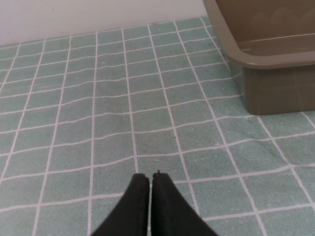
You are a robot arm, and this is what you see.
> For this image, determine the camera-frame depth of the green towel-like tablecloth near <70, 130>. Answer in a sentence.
In this image, the depth of the green towel-like tablecloth near <70, 130> is roughly 35.0 cm.
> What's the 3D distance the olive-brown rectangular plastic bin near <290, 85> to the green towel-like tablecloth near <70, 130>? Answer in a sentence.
The straight-line distance between the olive-brown rectangular plastic bin near <290, 85> and the green towel-like tablecloth near <70, 130> is 24.4 cm.
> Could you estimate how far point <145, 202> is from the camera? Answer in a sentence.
The distance between the lens and point <145, 202> is 9.2 cm.
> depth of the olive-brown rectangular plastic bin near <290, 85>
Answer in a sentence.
Along the camera's viewing axis, the olive-brown rectangular plastic bin near <290, 85> is 29.7 cm out.
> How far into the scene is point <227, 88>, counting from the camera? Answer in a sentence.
Point <227, 88> is at a depth of 38.8 cm.
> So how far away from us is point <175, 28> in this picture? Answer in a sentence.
Point <175, 28> appears at a camera distance of 53.2 cm.
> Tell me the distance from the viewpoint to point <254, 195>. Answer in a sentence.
The distance from the camera to point <254, 195> comes out to 26.7 cm.
